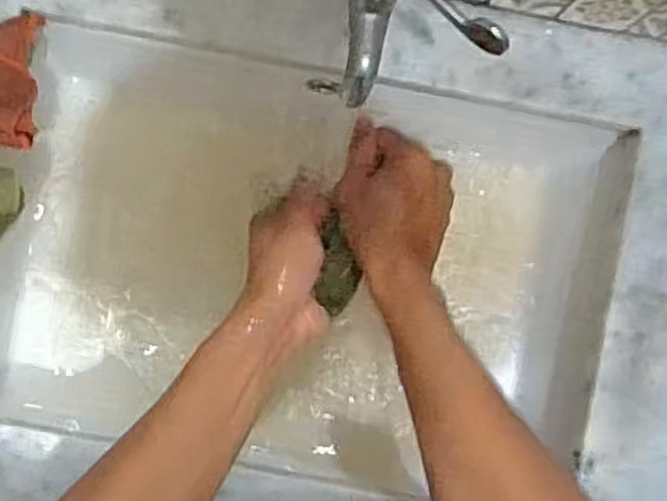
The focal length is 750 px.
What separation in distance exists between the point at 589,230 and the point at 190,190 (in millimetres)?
331

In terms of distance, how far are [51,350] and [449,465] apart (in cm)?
36.0

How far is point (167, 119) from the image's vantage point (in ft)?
2.067

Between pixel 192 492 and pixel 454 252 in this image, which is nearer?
pixel 192 492

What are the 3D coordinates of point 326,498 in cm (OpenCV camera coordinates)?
(-0.8, 17.9, 53.5)

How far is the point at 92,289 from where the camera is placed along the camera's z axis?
630mm

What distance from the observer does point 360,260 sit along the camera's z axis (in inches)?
20.52

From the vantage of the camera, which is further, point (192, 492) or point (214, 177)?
point (214, 177)

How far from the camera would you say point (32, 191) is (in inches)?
24.17

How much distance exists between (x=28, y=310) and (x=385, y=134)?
335 millimetres

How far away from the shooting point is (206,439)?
0.434 meters

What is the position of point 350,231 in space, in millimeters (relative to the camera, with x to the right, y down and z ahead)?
(8, -13, 525)

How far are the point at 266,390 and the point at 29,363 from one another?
10.16 inches

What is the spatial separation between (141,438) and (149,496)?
3.5 cm

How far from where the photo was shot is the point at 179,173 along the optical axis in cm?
63.7

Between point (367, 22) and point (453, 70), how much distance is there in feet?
0.464

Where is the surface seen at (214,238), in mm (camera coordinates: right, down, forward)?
(-107, -10, 640)

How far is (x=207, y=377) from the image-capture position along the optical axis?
0.448 metres

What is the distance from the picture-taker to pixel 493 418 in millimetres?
451

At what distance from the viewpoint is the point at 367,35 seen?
42.2 cm
